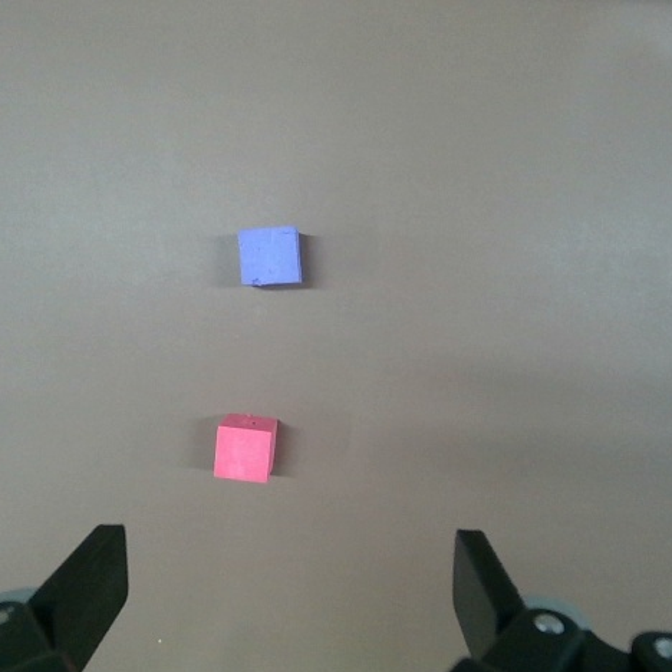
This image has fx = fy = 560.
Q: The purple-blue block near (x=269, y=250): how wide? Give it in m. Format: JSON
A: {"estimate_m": 0.063}
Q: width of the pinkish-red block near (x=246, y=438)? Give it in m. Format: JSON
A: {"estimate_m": 0.063}
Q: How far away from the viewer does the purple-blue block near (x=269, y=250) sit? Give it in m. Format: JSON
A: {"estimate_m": 0.591}
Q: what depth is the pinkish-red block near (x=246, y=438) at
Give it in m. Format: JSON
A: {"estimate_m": 0.612}
